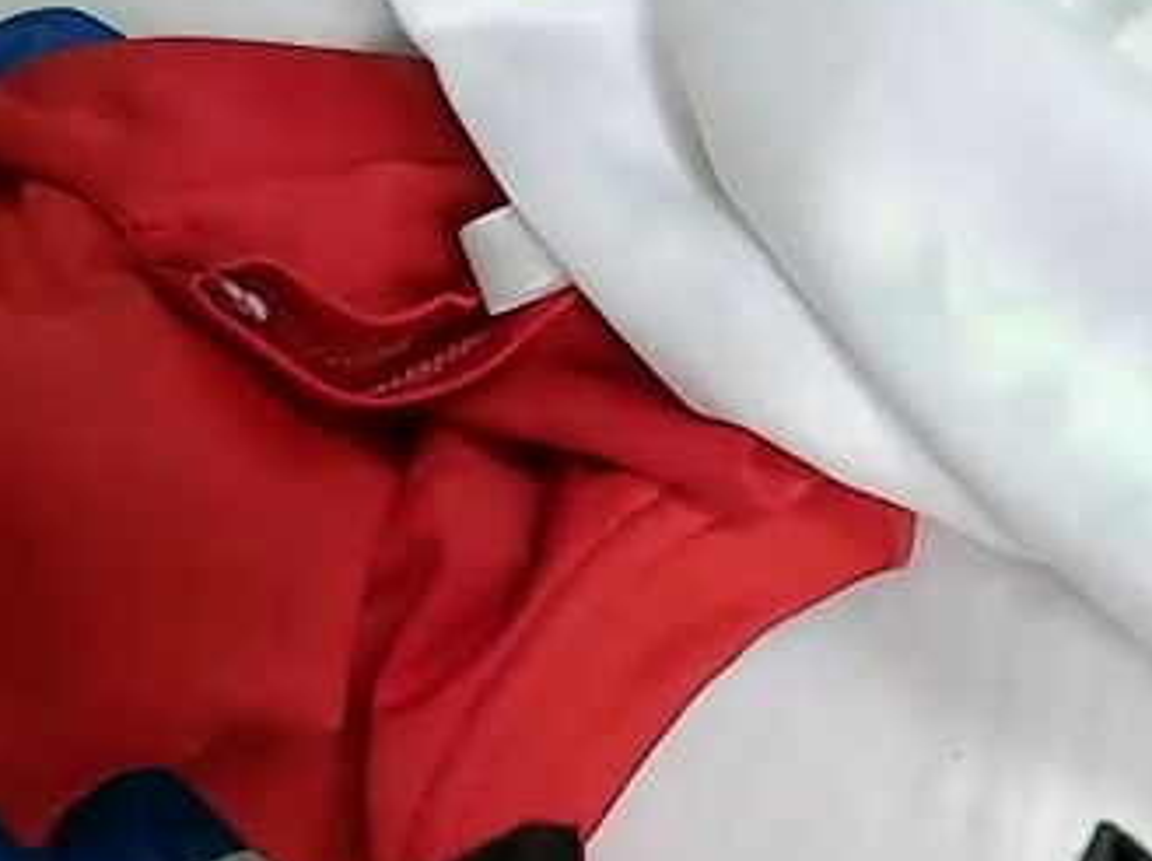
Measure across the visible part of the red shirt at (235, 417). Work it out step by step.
Real size ≈ 12.3 cm
Edges: (185, 776), (286, 52)
Apparent size = sqrt((286 - 185)^2 + (776 - 52)^2) = 731 px
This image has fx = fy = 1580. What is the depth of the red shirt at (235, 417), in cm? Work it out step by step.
Depth = focal length * real size / apparent size = 1580 * 12.3 / 731 = 26.6 cm
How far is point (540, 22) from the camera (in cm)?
26.5
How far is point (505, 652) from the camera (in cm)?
24.0
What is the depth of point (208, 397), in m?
0.248
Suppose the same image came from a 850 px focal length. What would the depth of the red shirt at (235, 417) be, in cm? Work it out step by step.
Depth = focal length * real size / apparent size = 850 * 12.3 / 731 = 14.3 cm
